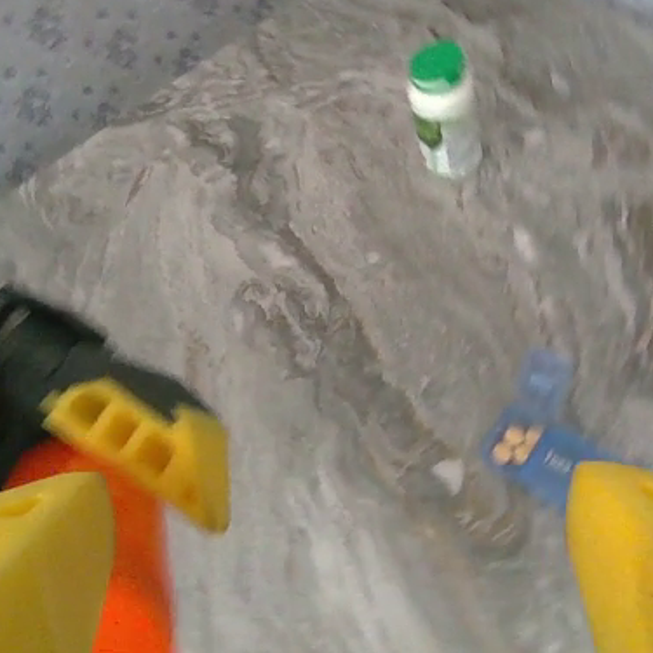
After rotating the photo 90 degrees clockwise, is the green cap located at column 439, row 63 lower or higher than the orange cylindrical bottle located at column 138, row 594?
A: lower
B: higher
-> A
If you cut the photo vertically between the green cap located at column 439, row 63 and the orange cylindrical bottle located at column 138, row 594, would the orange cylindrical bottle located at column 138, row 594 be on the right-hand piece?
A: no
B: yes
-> A
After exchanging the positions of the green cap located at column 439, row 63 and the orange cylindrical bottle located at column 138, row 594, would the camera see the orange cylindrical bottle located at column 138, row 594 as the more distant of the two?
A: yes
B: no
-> A
